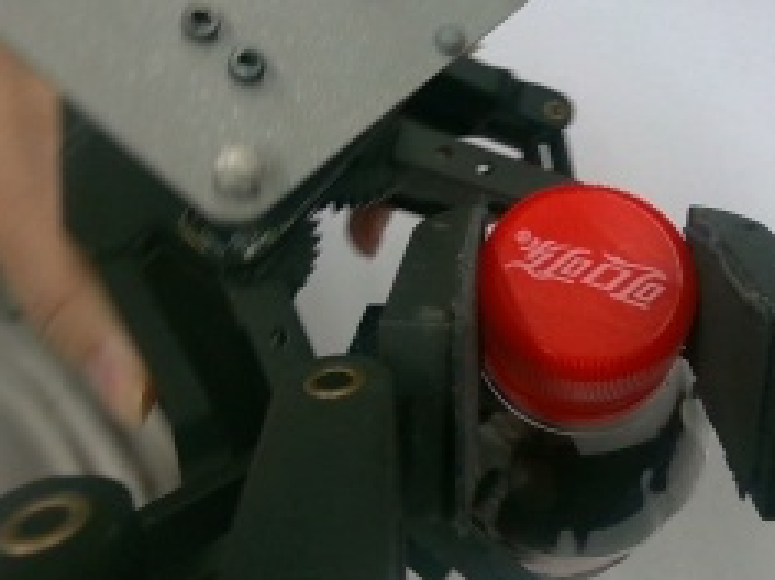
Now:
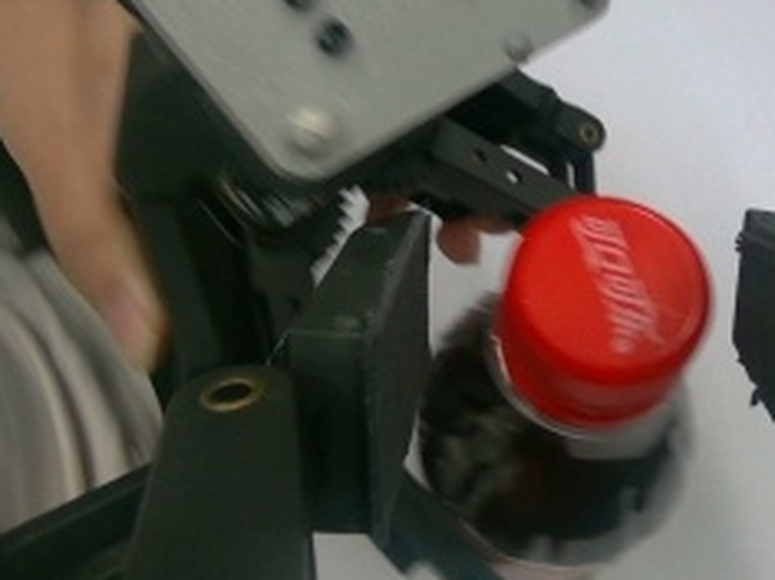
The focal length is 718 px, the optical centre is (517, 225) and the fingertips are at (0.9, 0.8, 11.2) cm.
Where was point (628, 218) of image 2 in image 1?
[595, 204]
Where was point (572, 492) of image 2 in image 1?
[586, 487]
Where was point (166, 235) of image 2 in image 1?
[130, 289]
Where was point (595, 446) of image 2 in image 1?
[602, 440]
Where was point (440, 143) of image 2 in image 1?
[401, 146]
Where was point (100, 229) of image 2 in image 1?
[69, 289]
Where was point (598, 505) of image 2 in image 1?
[617, 493]
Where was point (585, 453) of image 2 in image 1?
[593, 448]
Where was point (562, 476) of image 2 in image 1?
[571, 475]
